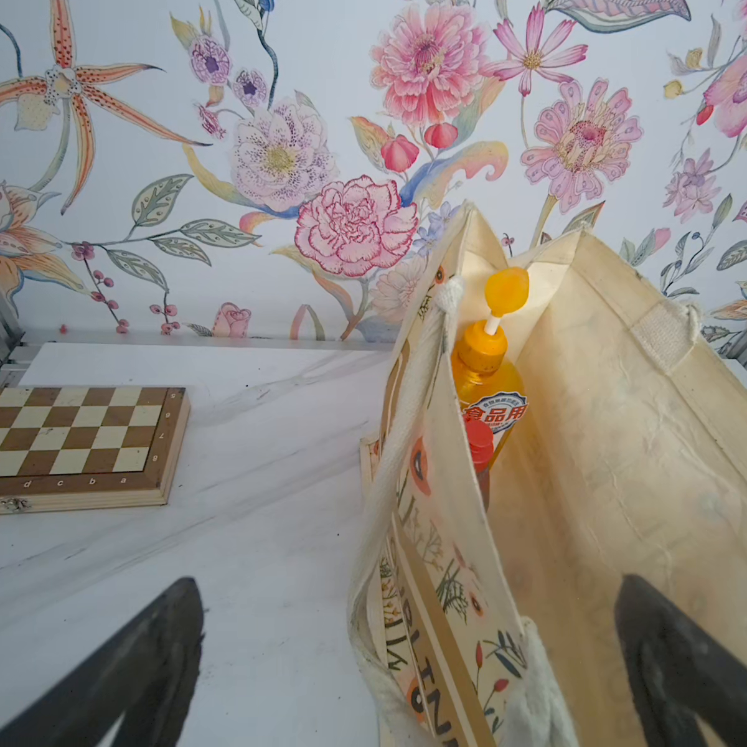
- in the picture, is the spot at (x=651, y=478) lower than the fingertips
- no
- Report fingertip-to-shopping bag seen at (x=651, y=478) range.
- around 237 mm
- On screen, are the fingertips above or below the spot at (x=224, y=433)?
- below
